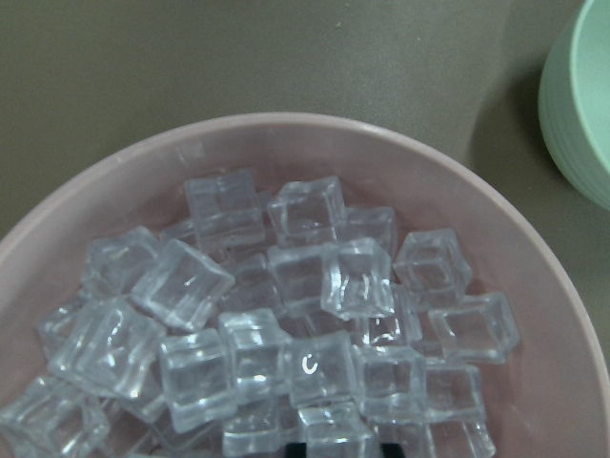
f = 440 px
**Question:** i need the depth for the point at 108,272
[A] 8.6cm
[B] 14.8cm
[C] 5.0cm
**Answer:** [B] 14.8cm

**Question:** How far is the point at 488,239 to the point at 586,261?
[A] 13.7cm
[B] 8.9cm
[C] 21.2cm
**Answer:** [A] 13.7cm

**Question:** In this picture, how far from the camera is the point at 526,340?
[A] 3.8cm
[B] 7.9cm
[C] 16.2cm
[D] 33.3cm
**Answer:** [C] 16.2cm

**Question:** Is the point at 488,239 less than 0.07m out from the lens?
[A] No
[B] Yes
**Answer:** [A] No

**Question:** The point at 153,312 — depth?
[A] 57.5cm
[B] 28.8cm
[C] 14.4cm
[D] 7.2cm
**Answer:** [C] 14.4cm

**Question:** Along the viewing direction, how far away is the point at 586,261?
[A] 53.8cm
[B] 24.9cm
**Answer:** [B] 24.9cm

